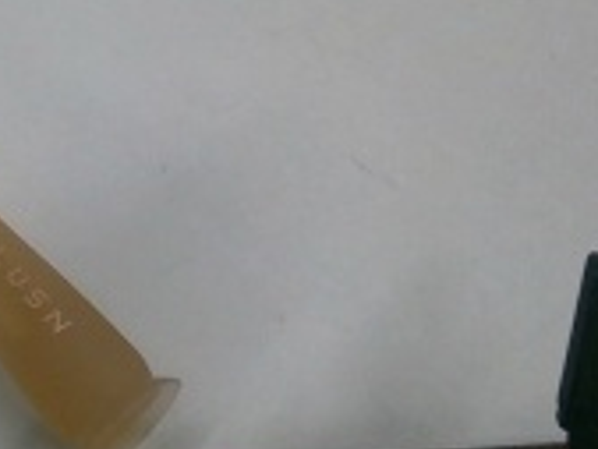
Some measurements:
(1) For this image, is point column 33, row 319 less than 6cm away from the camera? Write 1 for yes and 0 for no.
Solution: 0
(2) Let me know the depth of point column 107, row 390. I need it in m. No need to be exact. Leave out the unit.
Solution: 0.11
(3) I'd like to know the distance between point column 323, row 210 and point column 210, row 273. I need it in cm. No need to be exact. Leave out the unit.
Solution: 3
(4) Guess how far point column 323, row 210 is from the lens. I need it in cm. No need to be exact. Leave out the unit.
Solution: 16
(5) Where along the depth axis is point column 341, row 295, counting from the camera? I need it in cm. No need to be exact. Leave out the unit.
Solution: 15
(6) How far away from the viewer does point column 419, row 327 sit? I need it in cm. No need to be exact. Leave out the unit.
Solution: 15
